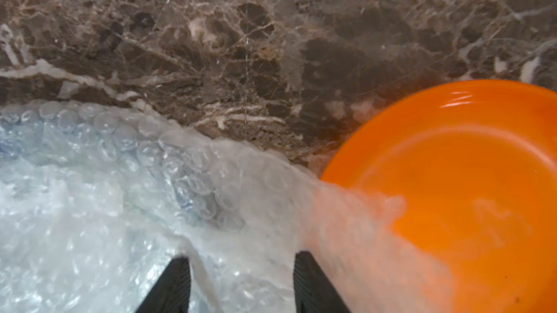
Prompt: Which way should the orange plate at (493, 154) be pushed to move it toward the middle of the photo, right or left?
[A] left
[B] right
Response: [A] left

Prompt: Would the orange plate at (493, 154) be cut away before the middle if you cropped the photo bit by bit from its right side?
[A] no
[B] yes
Response: [B] yes

